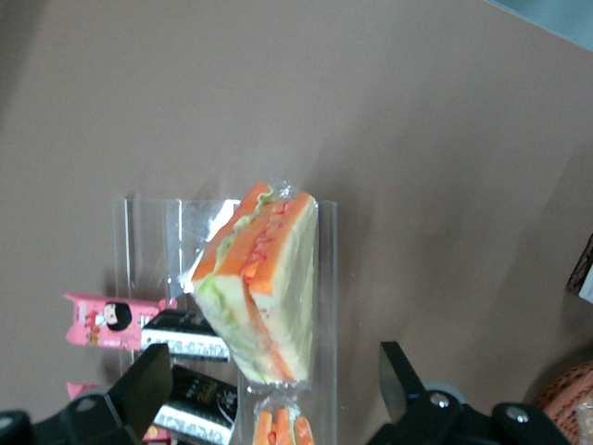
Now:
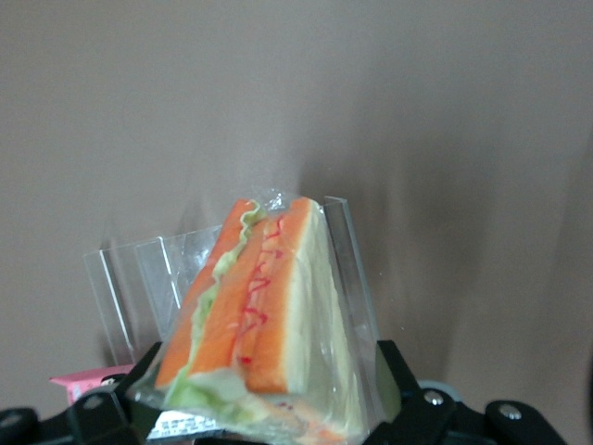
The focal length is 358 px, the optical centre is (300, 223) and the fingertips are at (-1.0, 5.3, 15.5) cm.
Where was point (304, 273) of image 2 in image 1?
[295, 241]
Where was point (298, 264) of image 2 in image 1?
[292, 233]
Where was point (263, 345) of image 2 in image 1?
[262, 270]
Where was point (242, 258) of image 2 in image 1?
[254, 222]
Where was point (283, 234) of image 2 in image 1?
[286, 213]
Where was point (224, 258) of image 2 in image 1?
[242, 219]
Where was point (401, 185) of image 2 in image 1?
[387, 204]
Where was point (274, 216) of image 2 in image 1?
[282, 201]
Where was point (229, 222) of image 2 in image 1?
[249, 196]
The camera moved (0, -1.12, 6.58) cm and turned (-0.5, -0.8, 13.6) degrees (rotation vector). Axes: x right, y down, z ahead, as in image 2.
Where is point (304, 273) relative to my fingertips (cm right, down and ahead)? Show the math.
Match in image 1: (295, 241)
Lens distortion: small
Without the rotation = (295, 241) rotated by (0.5, 0.8, -13.6) degrees = (304, 238)
Disparity in y = 238 − 273 = -35 px
Pixels from centre = 238 − 223 = 15 px
Depth = (focal length × move down − pixels from centre × move ahead) ÷ disparity = (358 × (-1.12) − 15 × 6.58) ÷ (-35) = (-400.96 − 98.7) ÷ (-35) = -499.66 ÷ (-35) = 14.3 cm
Right of the camera = (x − centre x) × depth ÷ focal length = (304 − 300) × 14.3 ÷ 358 = 0.2 cm
Down from the camera = (y − centre y) × depth ÷ focal length = (273 − 223) × 14.3 ÷ 358 = 2.0 cm
Offset = (right, down, depth) − fingertips = (0.2, 2.0, 14.3) − (-1.0, 5.3, 15.5) = (1.2, -3.3, -1.2) cm
Would the fingertips close on that exact spot? no
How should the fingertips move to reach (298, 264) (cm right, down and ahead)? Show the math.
Match in image 1: (292, 233)
Lens distortion: small
Without the rotation = (292, 233) rotated by (0.5, 0.8, -13.6) degrees = (299, 231)
Disparity in y = 231 − 264 = -33 px
Pixels from centre = 231 − 223 = 8 px
Depth = (focal length × move down − pixels from centre × move ahead) ÷ disparity = (358 × (-1.12) − 8 × 6.58) ÷ (-33) = (-400.96 − 52.64) ÷ (-33) = -453.6 ÷ (-33) = 13.7 cm
Right of the camera = (x − centre x) × depth ÷ focal length = (298 − 300) × 13.7 ÷ 358 = -0.1 cm
Down from the camera = (y − centre y) × depth ÷ focal length = (264 − 223) × 13.7 ÷ 358 = 1.6 cm
Offset = (right, down, depth) − fingertips = (-0.1, 1.6, 13.7) − (-1.0, 5.3, 15.5) = (0.9, -3.7, -1.8) cm
Would the fingertips close on that exact spot? no
